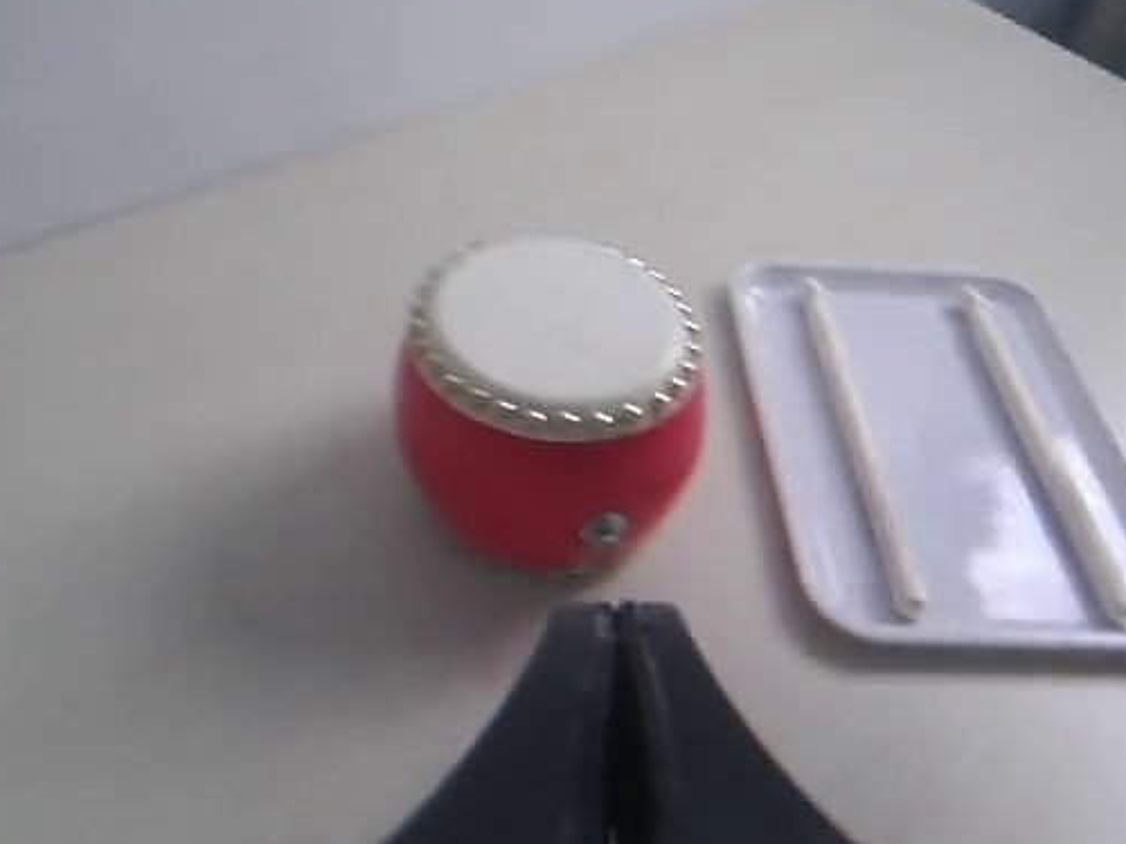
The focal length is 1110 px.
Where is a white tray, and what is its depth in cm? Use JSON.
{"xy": [1007, 584], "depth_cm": 52.6}
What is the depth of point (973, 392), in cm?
62.3
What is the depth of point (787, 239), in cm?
70.8
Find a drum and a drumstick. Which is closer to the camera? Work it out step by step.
Drum: at (546, 383), depth ~ 42.9 cm
Drumstick: at (906, 590), depth ~ 51.3 cm
Comparison: 42.9 < 51.3
Closer to the camera: drum
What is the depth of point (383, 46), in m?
0.681
